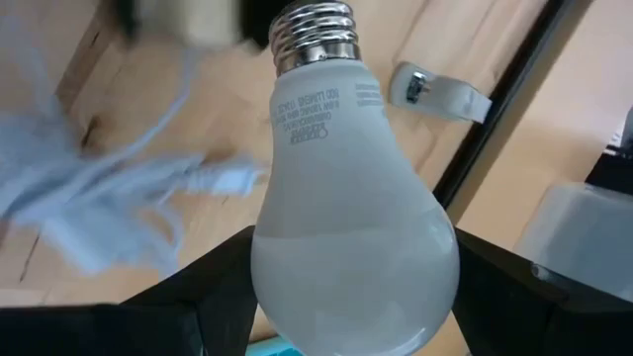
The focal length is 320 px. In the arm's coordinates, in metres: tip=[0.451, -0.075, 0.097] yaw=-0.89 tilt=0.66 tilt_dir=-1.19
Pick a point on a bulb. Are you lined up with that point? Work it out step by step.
Bulb: pixel (354, 261)
Going straight down, the gripper lands at: (218, 128)
Gap right in the picture ≈ -0.017 m, ignoring height (the point only appears right of the landing spot because of the viewpoint)
Gap up in the picture ≈ 0.014 m, ignoring height (the point only appears below the landing spot because of the viewpoint)
Picture right, in the arm's axes = (cos(yaw), sin(yaw)) = (cos(-0.89), sin(-0.89)) = (0.629, -0.777)
Picture up, in the arm's axes = (-sin(yaw), cos(yaw)) = (0.777, 0.629)
Move = gap right * picture right + gap up * picture up = -0.017 * (0.629, -0.777) + 0.014 * (0.777, 0.629) = (0.000, 0.022) m
New position = tip + move = (0.451, -0.075) + (0.000, 0.022) = (0.451, -0.053) m
Distance to move = sqrt(0.000^2 + 0.022^2) = 0.022 m
Lined up (within 0.02 m)? 0.022 >= 0.02, so no
